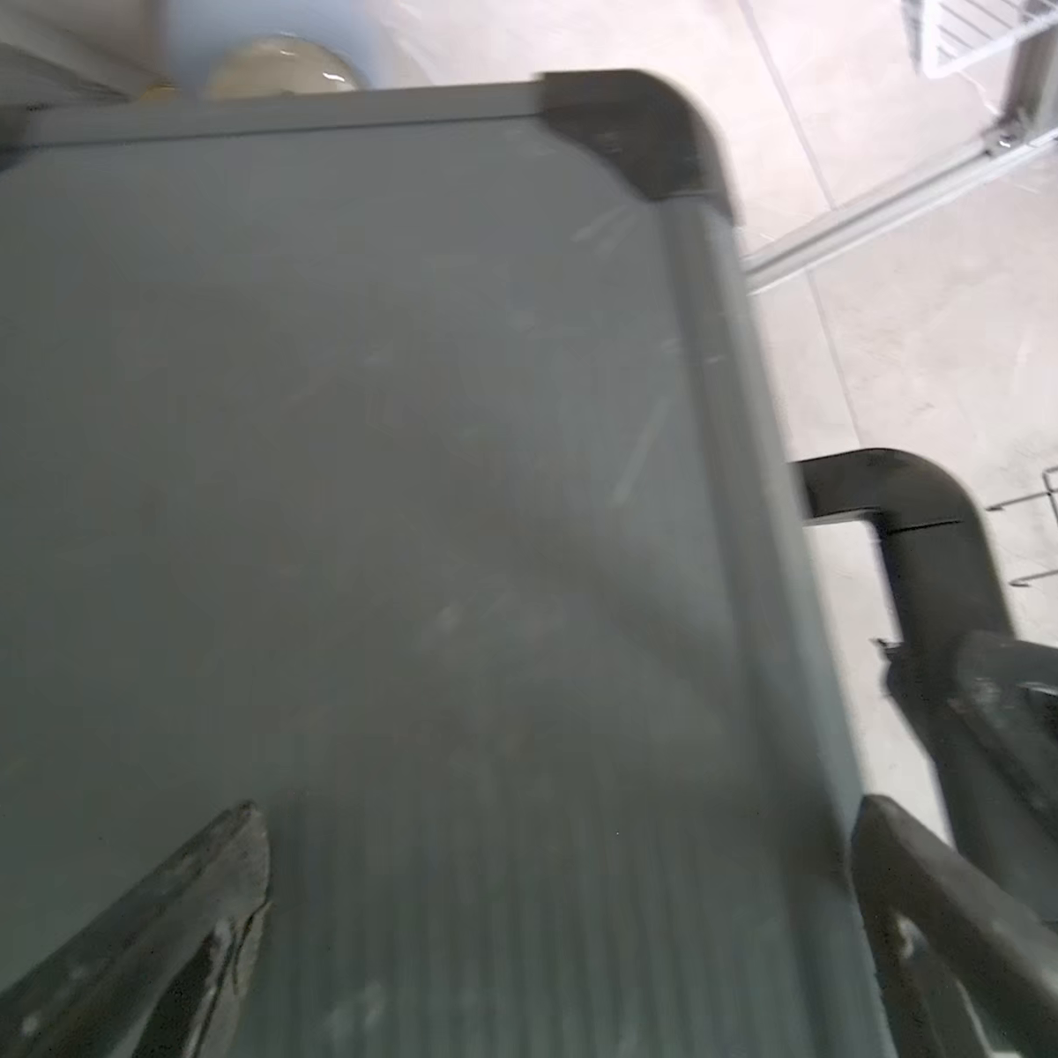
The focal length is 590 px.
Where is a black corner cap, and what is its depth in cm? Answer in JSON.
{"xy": [618, 112], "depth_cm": 14.3}
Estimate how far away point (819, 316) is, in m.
0.696
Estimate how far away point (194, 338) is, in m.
0.126
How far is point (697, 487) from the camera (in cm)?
11.8
